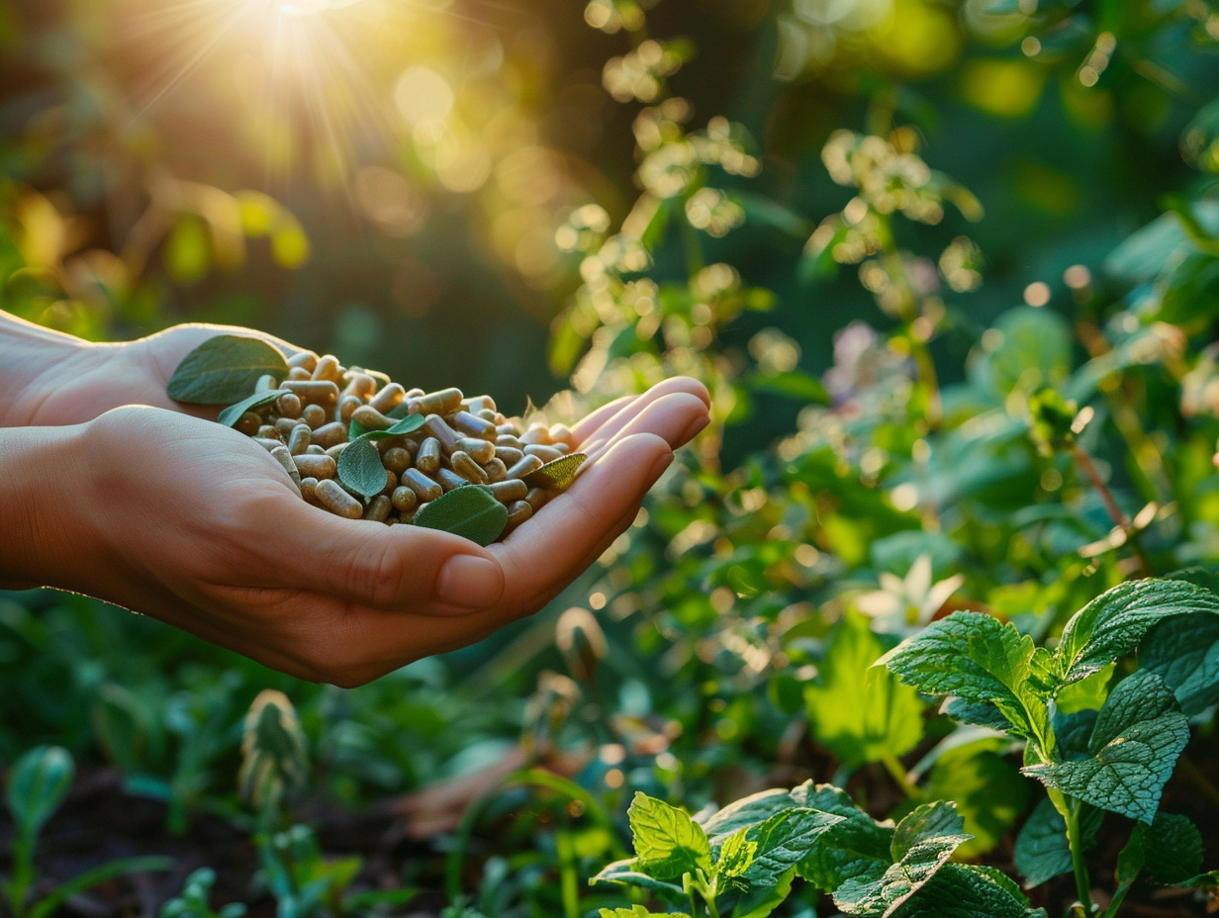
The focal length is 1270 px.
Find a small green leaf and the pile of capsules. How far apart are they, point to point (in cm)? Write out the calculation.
Small green leaf: pixel (225, 370), depth ≈ 38.4 cm
Pile of capsules: pixel (404, 456), depth ≈ 36.1 cm
Difference across the image ≈ 6.4 cm
Depth difference = 38.4 - 36.1 = 2.3 cm
Straight-line distance = √(difference across the image² + depth difference²) = √(6.4² + 2.3²) = 6.8 cm
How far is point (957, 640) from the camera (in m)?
0.28
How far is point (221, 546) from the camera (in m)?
0.29
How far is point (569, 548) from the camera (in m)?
0.32
